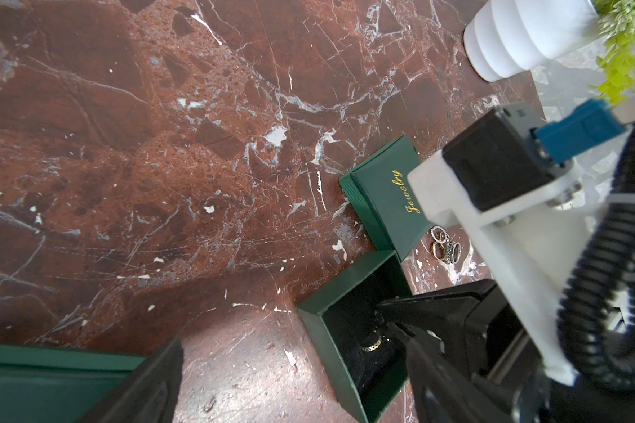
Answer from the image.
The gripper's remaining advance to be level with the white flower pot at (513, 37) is 31.0cm.
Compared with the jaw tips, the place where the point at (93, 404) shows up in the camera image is lower.
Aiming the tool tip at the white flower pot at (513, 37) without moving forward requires 27.8cm right and 13.9cm up.
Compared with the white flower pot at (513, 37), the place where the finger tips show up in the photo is lower.
